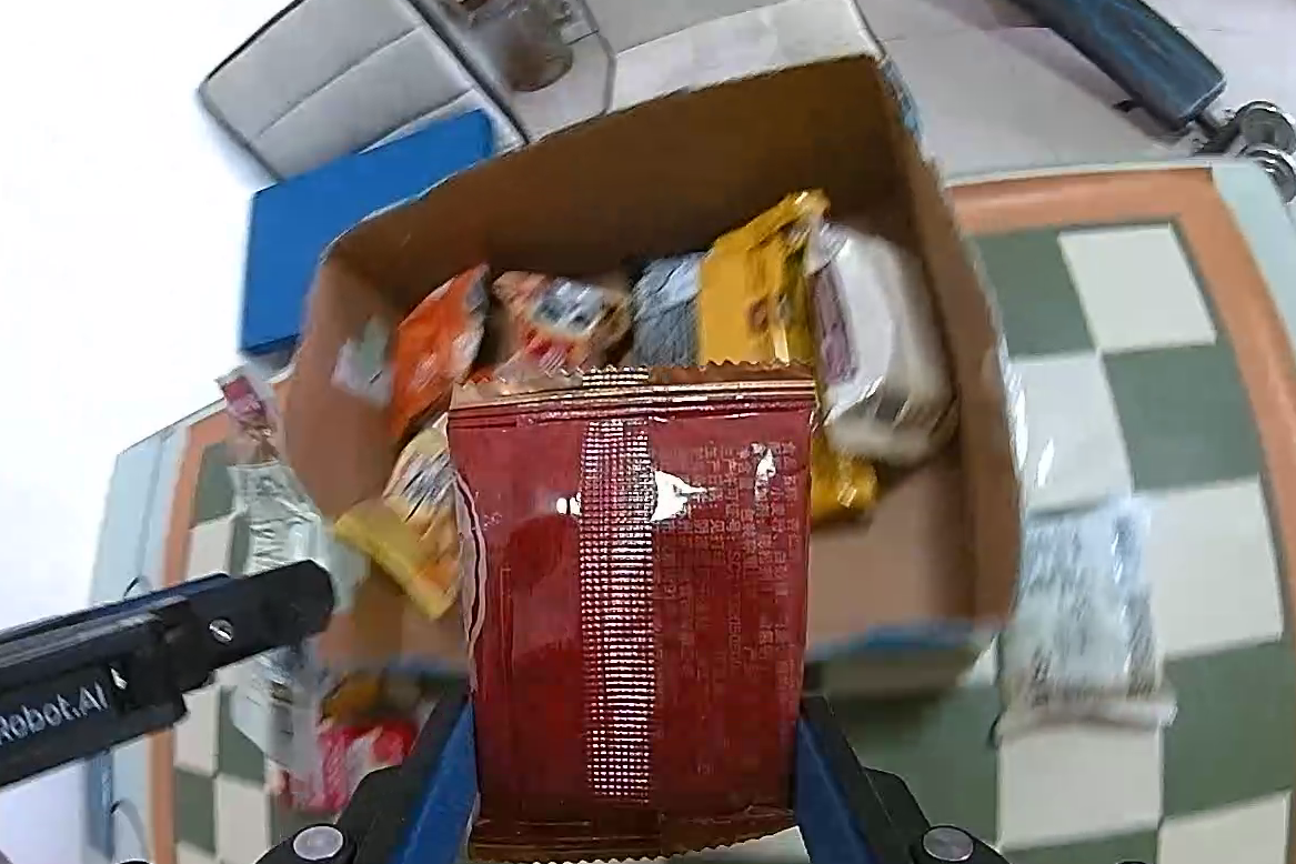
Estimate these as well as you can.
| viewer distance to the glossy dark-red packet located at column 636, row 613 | 10.5 cm |
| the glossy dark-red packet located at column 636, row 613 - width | 5.5 cm |
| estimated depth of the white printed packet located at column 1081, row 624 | 22.8 cm |
